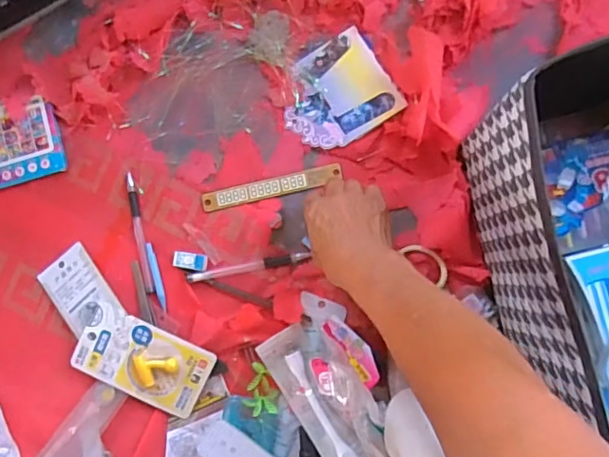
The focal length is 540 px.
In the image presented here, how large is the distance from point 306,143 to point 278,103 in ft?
0.175

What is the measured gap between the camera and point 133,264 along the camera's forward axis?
562 mm

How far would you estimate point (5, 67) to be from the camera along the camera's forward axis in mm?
589

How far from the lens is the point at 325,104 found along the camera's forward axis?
1.860ft

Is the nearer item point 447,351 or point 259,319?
point 447,351

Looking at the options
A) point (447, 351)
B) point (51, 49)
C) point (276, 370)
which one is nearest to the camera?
point (447, 351)

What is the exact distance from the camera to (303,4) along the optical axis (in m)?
0.577

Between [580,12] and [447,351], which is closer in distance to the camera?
[447,351]

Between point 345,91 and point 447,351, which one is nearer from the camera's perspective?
point 447,351

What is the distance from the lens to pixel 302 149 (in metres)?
0.568

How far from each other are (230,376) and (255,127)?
265mm

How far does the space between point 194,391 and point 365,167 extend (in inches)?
11.56

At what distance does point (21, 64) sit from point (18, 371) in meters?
0.350

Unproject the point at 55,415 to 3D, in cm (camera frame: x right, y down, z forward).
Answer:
(-27.8, 20.8, 55.3)

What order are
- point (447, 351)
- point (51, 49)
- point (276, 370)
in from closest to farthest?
point (447, 351) < point (276, 370) < point (51, 49)

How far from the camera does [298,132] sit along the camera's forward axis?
0.569 meters

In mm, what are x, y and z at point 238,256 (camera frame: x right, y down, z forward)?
(-72, 30, 562)

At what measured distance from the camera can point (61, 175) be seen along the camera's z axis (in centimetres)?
57.5

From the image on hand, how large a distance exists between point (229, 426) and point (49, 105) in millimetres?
397

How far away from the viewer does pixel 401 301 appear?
1.197ft

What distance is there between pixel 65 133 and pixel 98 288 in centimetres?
17.8

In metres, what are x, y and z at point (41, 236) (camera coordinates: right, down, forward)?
(-0.297, 0.009, 0.573)

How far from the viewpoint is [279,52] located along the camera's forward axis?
57.5 centimetres
